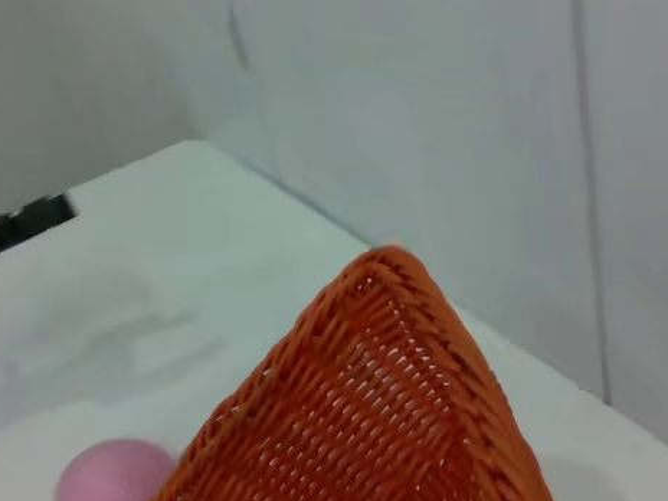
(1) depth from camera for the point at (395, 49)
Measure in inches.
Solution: It's roughly 20 inches from the lens.
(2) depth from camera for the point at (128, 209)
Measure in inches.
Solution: It's roughly 32 inches from the lens.
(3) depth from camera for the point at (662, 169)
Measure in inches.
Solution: It's roughly 15 inches from the lens.
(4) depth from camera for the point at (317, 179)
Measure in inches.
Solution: It's roughly 27 inches from the lens.
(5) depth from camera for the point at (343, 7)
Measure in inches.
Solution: It's roughly 21 inches from the lens.
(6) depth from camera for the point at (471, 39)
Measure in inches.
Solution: It's roughly 18 inches from the lens.
